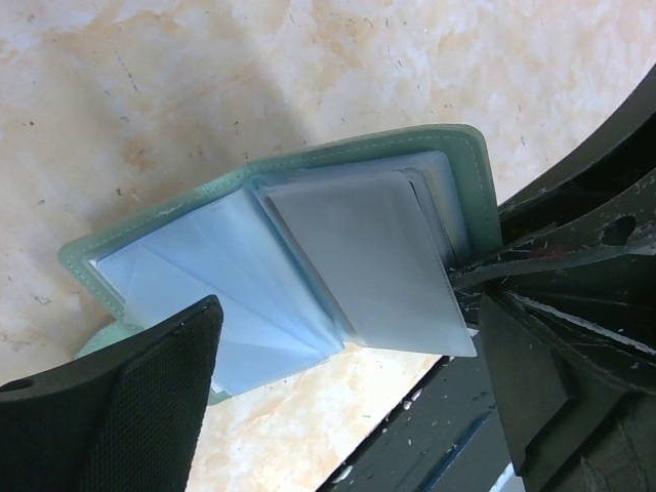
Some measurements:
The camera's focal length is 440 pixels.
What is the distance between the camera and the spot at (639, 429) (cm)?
6.3 cm from the camera.
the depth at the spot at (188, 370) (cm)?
Its depth is about 11.6 cm.
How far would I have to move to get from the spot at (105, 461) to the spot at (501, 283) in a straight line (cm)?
Estimated: 11.7 cm.
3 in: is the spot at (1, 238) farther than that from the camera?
yep
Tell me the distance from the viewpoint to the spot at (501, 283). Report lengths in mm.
I'd say 141 mm.
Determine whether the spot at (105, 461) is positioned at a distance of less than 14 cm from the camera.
yep
